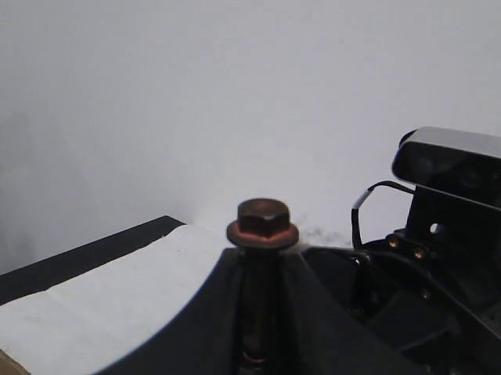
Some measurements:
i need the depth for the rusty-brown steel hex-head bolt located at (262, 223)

around 0.105 meters

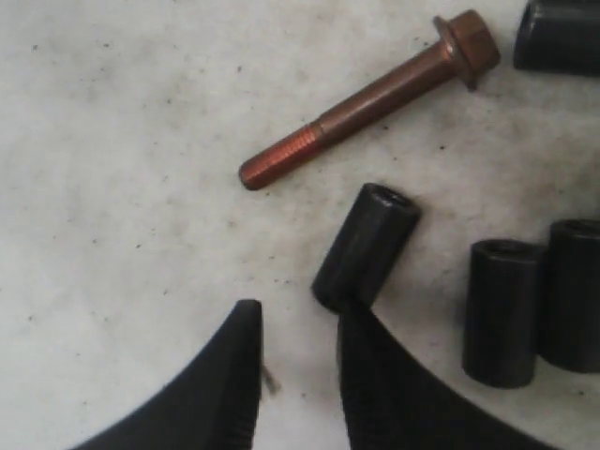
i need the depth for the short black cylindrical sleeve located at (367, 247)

around 0.119 meters

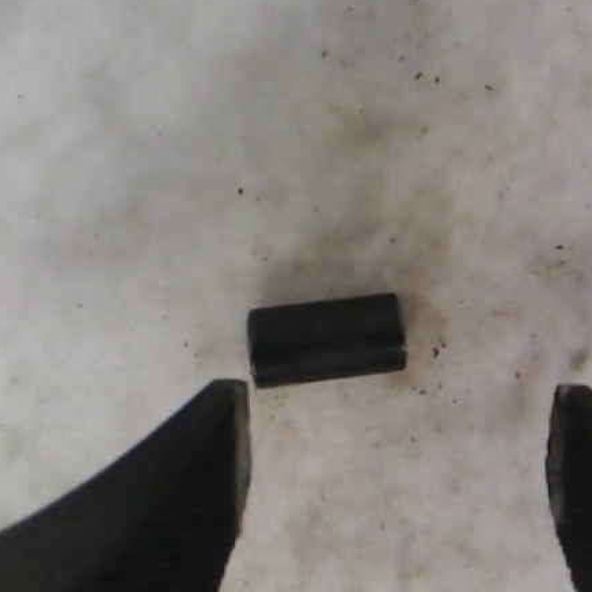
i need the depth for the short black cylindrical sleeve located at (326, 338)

around 0.144 meters

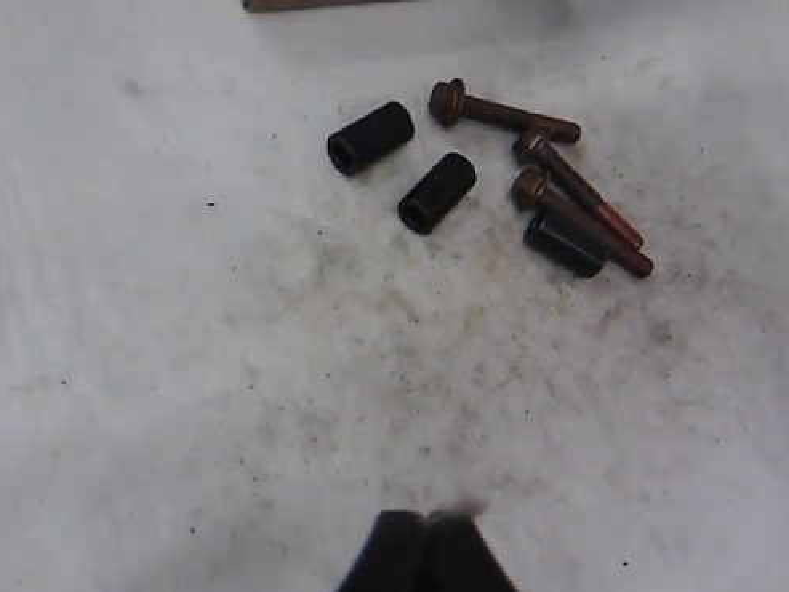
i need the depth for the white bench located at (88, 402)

around 0.264 meters

